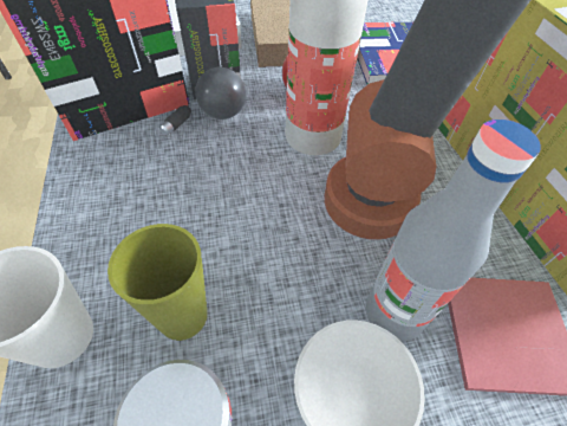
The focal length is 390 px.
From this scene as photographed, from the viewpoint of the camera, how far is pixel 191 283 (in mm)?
282

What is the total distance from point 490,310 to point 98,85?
0.498 m

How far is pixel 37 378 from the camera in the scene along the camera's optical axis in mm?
344

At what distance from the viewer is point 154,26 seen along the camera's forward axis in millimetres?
451

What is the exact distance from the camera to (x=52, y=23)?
0.400 metres

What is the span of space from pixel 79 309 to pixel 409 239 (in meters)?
0.270

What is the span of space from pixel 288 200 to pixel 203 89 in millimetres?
179

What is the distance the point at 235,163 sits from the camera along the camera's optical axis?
49.3 cm

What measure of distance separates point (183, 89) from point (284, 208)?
0.225m

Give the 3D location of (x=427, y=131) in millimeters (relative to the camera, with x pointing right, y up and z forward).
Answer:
(123, 69, 329)

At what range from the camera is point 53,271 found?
327 mm

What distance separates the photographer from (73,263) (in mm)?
408

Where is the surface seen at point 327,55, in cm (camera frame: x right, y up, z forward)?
(4.5, 15.8, 38.8)

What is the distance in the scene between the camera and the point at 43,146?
57.46 inches

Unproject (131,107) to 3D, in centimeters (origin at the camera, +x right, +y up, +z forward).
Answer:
(-19.6, 13.8, 51.3)

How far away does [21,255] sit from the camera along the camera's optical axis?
1.031ft
